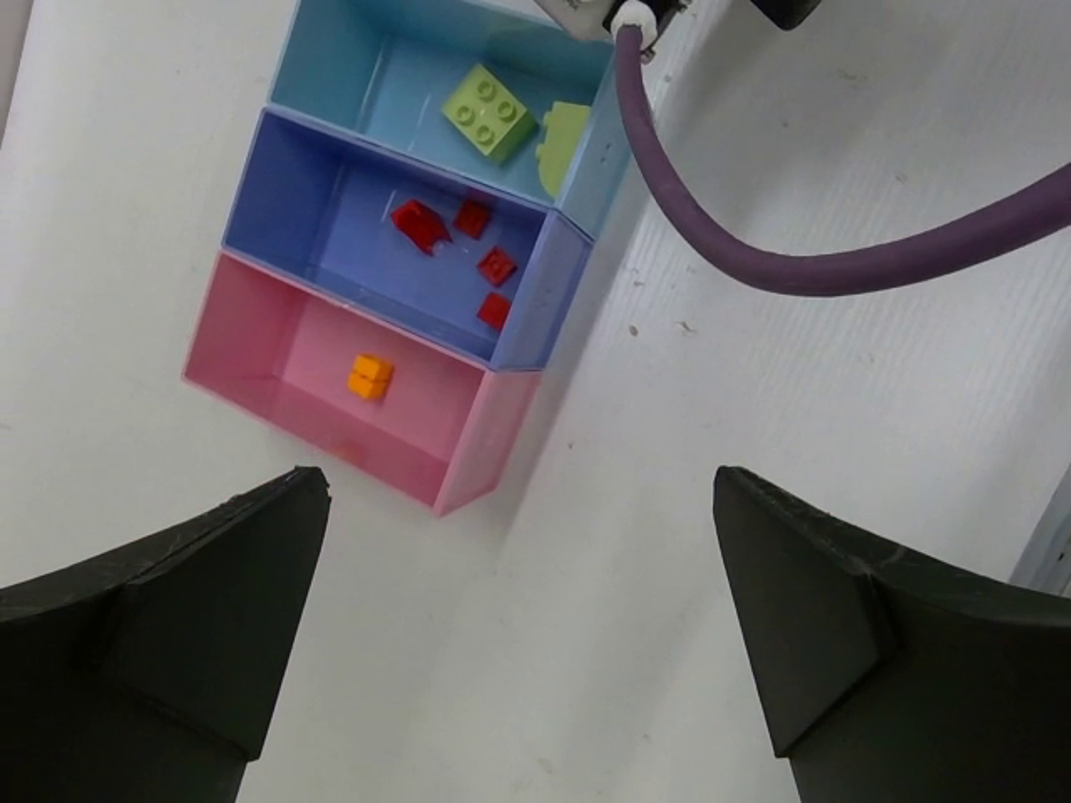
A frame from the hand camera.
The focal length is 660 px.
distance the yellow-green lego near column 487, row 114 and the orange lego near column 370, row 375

15.4 centimetres

